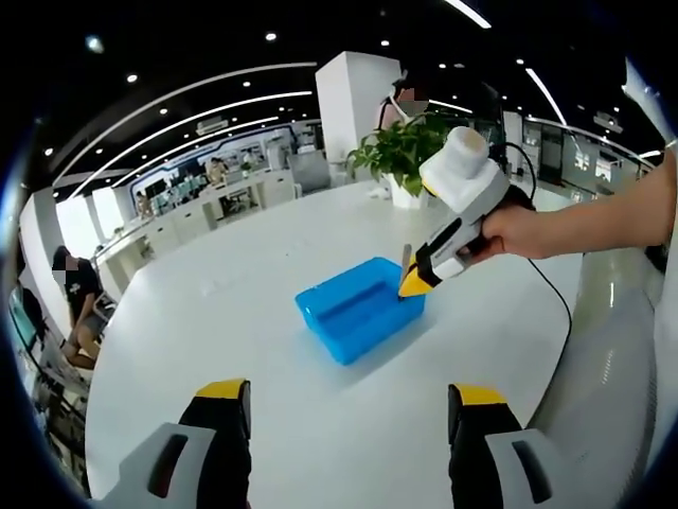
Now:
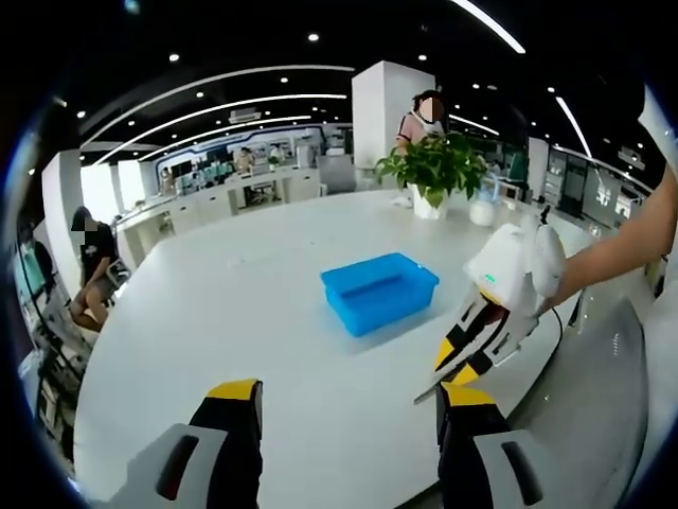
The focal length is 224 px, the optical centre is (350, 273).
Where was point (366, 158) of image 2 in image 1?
[338, 152]
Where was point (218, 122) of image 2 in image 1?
[186, 136]
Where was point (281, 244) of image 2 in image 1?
[255, 259]
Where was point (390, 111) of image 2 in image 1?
[357, 101]
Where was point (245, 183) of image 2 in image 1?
[220, 194]
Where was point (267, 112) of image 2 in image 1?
[234, 119]
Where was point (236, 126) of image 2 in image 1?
[205, 137]
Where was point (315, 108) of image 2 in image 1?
[281, 108]
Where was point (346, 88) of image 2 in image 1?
[311, 84]
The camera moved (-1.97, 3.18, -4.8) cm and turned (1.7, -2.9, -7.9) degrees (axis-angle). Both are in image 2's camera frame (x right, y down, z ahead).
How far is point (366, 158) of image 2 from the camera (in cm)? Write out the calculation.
Same point in image 1: (338, 152)
Lens distortion: too large to triangulate
Depth by eye ≈ 301.2 cm
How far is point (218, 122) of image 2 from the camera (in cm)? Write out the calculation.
Same point in image 1: (186, 136)
Lens distortion: too large to triangulate
Depth by eye ≈ 372.5 cm
